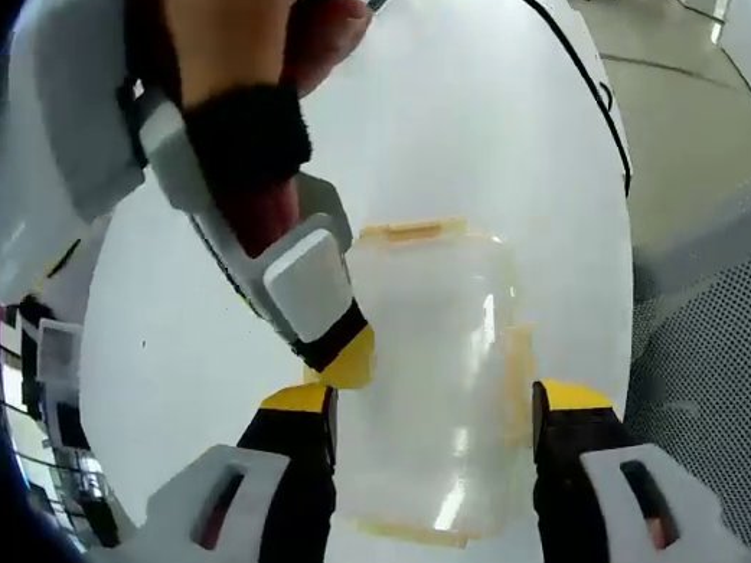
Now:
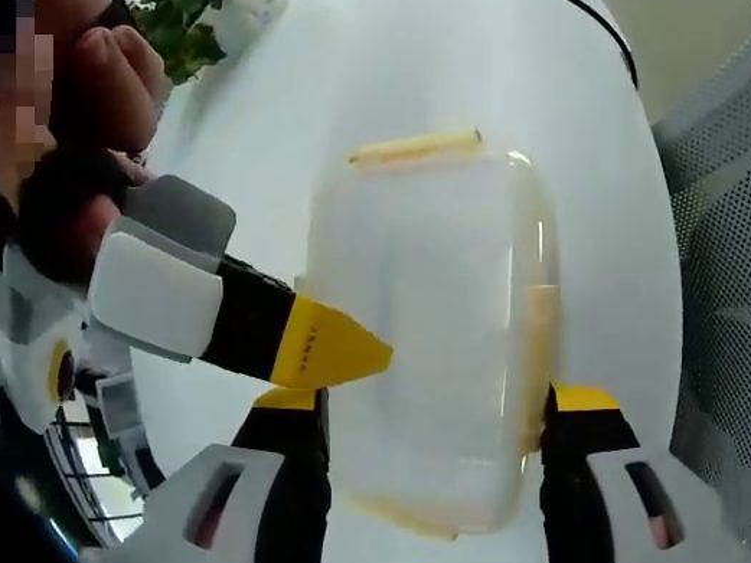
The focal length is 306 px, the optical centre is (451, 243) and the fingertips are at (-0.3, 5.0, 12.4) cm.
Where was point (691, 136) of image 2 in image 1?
[662, 261]
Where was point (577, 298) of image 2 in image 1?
[543, 365]
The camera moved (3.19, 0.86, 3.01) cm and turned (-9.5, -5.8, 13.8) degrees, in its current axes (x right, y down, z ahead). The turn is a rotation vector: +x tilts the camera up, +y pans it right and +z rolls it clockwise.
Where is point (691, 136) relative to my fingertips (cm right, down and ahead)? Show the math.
Same point in image 1: (662, 261)
Lens distortion: too large to triangulate
Depth by eye ≈ 13.4 cm
Right of the camera ≈ 14.5 cm
Down from the camera ≈ -6.5 cm
Offset = (right, down, depth) - fingertips = (14.5, -6.5, 13.4) - (-0.3, 5.0, 12.4) = (14.8, -11.5, 1.0) cm
Is that point where the fingertips would close? no
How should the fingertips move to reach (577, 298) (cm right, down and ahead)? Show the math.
Same point in image 1: (543, 365)
Lens distortion: too large to triangulate
Depth by eye ≈ 16.0 cm
Right of the camera ≈ 7.1 cm
Down from the camera ≈ 3.1 cm
Offset = (right, down, depth) - fingertips = (7.1, 3.1, 16.0) - (-0.3, 5.0, 12.4) = (7.4, -1.9, 3.6) cm
Is that point where the fingertips would close? no
